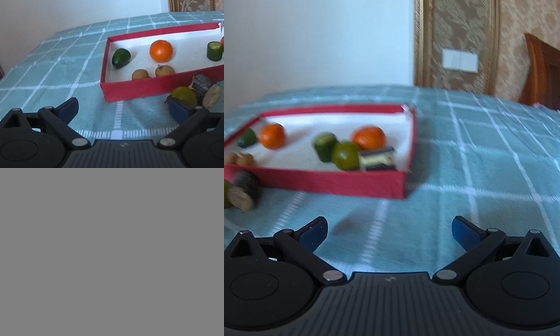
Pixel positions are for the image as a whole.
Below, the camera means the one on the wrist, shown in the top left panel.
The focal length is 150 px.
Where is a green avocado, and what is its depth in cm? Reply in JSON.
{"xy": [121, 58], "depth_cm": 26.8}
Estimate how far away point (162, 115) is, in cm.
16.7
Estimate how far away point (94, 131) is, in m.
0.16
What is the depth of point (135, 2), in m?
0.85
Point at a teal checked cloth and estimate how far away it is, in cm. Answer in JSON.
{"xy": [58, 72], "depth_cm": 30.8}
